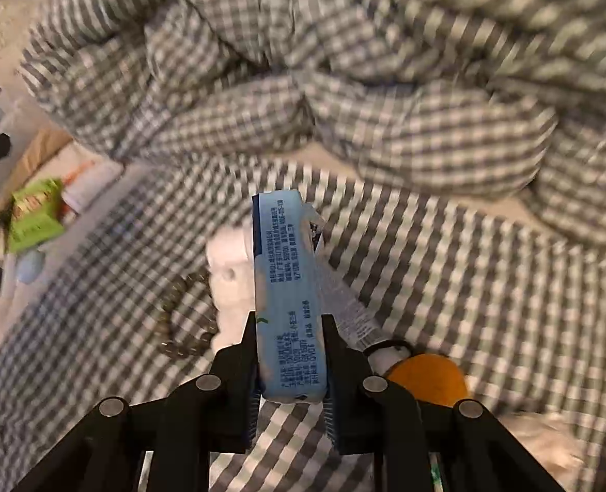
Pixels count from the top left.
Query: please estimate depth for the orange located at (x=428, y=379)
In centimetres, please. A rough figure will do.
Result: Roughly 17 cm.
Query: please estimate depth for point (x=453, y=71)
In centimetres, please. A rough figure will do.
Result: Roughly 23 cm.
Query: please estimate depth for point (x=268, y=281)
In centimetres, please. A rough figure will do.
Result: Roughly 10 cm.
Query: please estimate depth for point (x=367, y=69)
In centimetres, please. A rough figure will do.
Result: Roughly 27 cm.
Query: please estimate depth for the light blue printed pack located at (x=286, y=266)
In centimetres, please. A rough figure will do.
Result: Roughly 10 cm.
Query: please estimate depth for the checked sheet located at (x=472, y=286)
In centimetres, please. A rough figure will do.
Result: Roughly 23 cm.
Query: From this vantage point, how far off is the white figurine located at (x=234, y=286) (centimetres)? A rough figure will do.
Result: Roughly 23 cm.
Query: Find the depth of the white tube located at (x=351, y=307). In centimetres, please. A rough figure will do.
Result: Roughly 24 cm.
